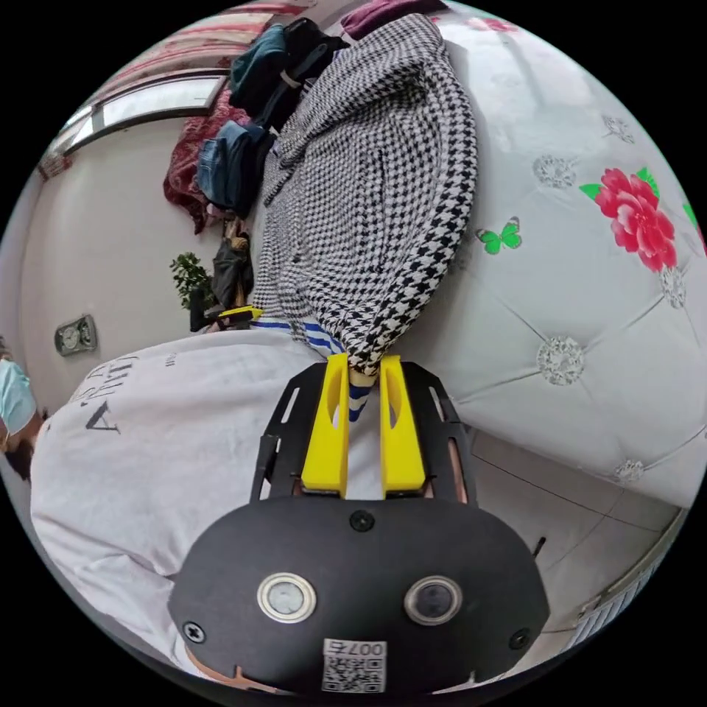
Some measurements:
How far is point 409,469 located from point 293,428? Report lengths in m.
Going straight from point 409,469 to point 293,428 covers 0.05 metres.

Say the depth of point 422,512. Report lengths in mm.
The depth of point 422,512 is 44 millimetres.

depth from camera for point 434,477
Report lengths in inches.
Point 434,477 sits 2 inches from the camera.

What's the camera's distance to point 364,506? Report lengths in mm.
Point 364,506 lies at roughly 47 millimetres from the camera.

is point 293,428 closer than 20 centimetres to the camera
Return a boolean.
true

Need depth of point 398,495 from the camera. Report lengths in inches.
The camera is separated from point 398,495 by 2 inches.

